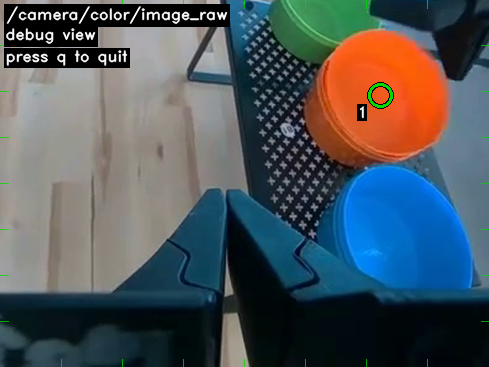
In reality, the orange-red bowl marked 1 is 12 cm wide.
